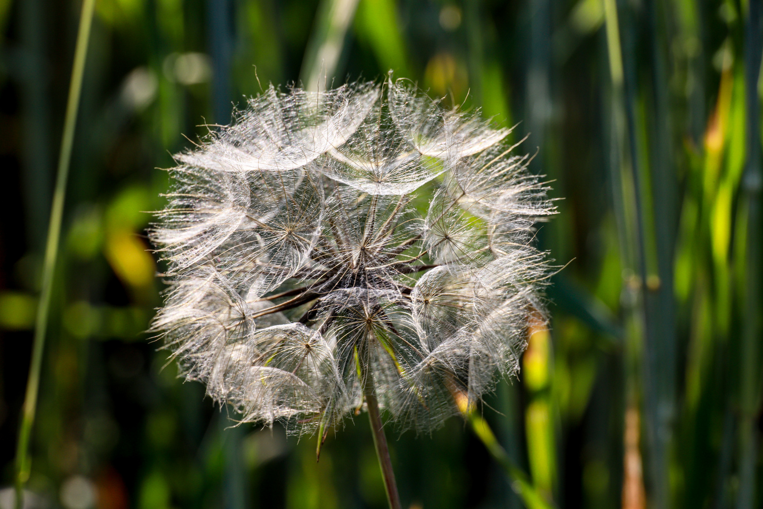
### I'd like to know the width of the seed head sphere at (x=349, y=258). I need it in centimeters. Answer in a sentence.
The seed head sphere at (x=349, y=258) has a width of 8.0 centimeters.

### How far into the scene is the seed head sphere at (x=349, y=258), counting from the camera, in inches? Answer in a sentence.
The depth of the seed head sphere at (x=349, y=258) is 6.5 inches.

